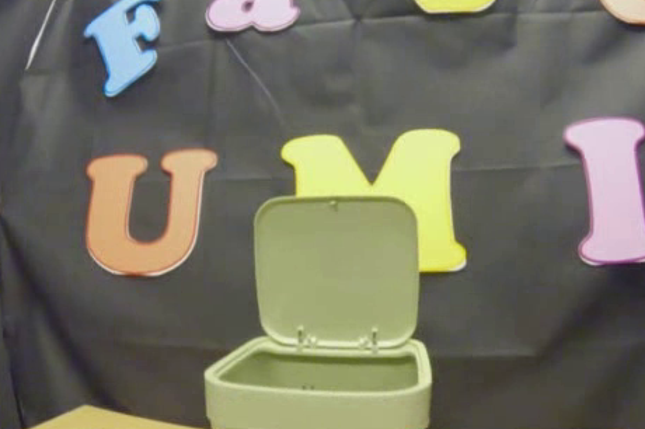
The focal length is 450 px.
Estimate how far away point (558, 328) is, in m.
0.698
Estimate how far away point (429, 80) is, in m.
0.804
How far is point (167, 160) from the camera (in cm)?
91.4
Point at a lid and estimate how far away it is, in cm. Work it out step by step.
Pixel: (337, 267)
Endpoints: (255, 272), (418, 272)
Span in pixels = 418 - 255 = 163 px
Physical span ≈ 19.2 cm
Distance from the camera = focal length × physical span / span in pixels = 450 × 19.2 / 163 = 53.0 cm
